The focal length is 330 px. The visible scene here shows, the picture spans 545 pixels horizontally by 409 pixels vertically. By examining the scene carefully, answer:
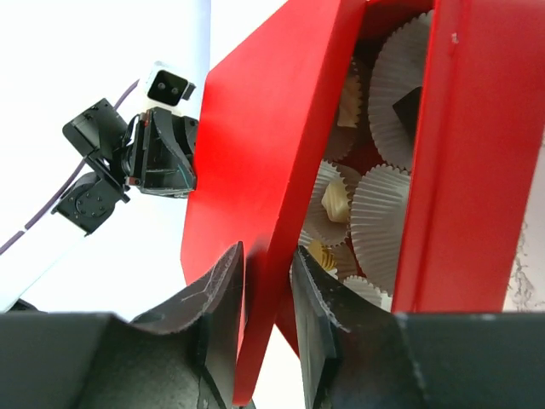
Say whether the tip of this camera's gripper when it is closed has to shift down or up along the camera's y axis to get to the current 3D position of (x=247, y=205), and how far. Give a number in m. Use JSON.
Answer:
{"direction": "up", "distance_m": 0.021}

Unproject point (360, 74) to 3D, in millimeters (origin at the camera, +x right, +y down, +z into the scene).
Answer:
(53, -77, 194)

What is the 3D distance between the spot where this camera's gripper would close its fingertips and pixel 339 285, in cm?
5.7

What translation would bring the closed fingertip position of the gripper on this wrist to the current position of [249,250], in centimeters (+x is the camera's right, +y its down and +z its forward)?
(-0.8, 0.0, 0.3)

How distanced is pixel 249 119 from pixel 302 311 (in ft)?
0.426

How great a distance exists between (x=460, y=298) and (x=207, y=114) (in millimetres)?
276

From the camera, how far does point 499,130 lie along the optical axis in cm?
12.5

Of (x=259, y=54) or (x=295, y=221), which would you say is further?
(x=259, y=54)

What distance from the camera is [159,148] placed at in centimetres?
38.2

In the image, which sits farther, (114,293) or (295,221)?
(114,293)

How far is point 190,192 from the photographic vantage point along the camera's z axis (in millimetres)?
360

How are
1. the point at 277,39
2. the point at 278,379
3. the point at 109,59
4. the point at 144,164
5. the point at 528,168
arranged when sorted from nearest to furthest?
the point at 528,168, the point at 277,39, the point at 144,164, the point at 278,379, the point at 109,59

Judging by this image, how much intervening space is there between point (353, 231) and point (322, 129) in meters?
0.105

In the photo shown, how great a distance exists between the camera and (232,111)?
9.46 inches

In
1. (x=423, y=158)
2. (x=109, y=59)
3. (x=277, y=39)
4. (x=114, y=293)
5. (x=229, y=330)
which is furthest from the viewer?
(x=114, y=293)

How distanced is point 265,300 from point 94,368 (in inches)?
4.22

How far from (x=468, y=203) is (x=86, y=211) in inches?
17.36

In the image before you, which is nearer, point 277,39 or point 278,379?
point 277,39

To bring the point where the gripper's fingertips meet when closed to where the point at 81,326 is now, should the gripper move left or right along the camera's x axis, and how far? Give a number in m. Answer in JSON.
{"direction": "left", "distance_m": 0.018}

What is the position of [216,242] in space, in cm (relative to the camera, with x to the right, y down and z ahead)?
(-3.5, 2.4, 21.7)

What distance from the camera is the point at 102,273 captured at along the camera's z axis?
2.714 feet

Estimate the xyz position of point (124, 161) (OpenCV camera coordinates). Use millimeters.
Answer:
(-187, -56, 424)

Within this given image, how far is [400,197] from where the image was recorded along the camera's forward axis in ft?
0.663

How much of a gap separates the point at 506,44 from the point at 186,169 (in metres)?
0.285

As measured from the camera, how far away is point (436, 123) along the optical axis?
114mm

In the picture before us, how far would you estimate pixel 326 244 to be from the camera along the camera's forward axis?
24.9 centimetres

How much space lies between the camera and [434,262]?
129mm
